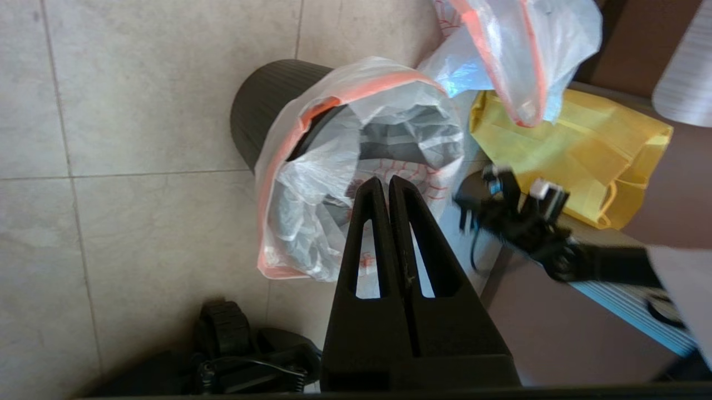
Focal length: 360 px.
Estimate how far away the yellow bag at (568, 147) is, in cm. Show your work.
Physical span ≈ 37.5 cm
Endpoints: (472, 106), (647, 182)
Span in pixels = √((647 - 472)² + (182 - 106)²) = 191 px
Depth = focal length × physical span / span in pixels = 360 × 37.5 / 191 = 70.7 cm
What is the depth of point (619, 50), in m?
0.794
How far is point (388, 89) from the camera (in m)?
0.342
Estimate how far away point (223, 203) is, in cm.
62.1
